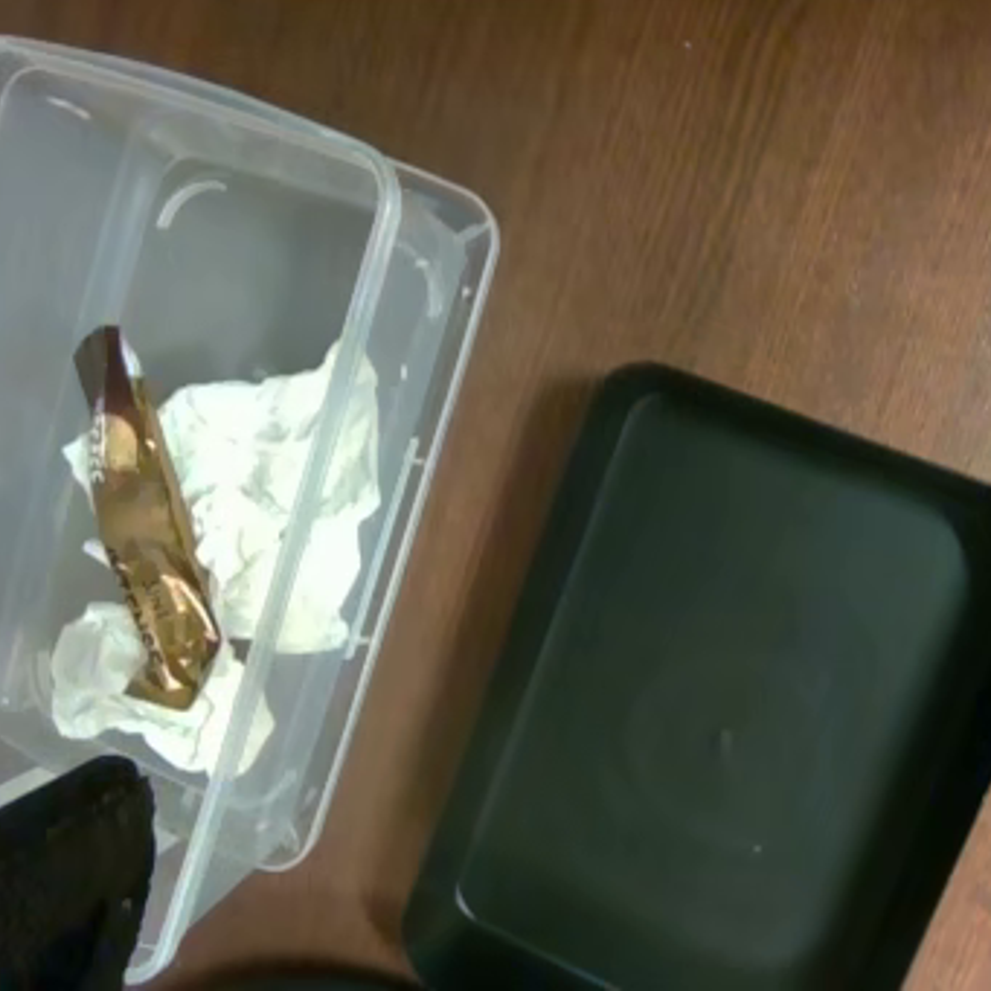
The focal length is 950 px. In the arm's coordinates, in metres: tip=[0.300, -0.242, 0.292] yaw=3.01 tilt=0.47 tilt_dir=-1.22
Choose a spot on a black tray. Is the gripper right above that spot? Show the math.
Black tray: pixel (794, 597)
Going straight down, the gripper lands at: (770, 542)
Error right in the image: about 0.010 m
Error up in the image: about -0.023 m
Image right, in the arm's axes = (cos(yaw), sin(yaw)) = (cos(3.01), sin(3.01)) = (-0.991, 0.131)
Image up, in the arm's axes = (-sin(yaw), cos(yaw)) = (-0.131, -0.991)
Move = error right * image right + error up * image up = 0.010 * (-0.991, 0.131) + (-0.023) * (-0.131, -0.991) = (-0.007, 0.024) m
Target = tip + move = (0.300, -0.242) + (-0.007, 0.024) = (0.293, -0.218) m
Distance to move = sqrt((-0.007)^2 + 0.024^2) = 0.025 m
Lined up (within 0.02 m)? 0.025 >= 0.02, so no
